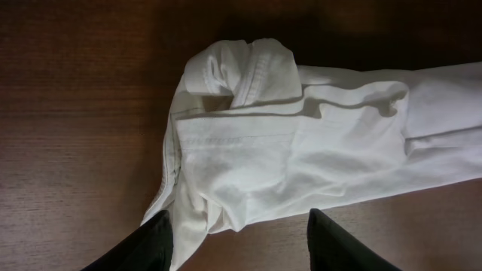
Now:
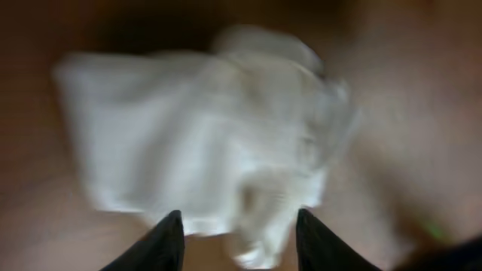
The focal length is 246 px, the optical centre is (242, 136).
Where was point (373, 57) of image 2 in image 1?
out of view
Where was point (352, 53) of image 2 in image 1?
out of view
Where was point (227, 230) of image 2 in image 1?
hidden
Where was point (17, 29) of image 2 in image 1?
out of view
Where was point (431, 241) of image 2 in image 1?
out of view
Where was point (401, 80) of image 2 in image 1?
out of view
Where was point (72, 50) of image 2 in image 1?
out of view
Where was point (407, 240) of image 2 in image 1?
out of view
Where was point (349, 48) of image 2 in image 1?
out of view
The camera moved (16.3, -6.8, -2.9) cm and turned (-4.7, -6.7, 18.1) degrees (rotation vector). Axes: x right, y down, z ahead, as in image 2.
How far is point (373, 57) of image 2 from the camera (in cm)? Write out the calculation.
Same point in image 1: out of view, so can't triangulate
Depth by eye ≈ 24.0 cm
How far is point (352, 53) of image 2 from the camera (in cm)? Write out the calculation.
Same point in image 1: out of view, so can't triangulate
Depth by eye ≈ 23.4 cm
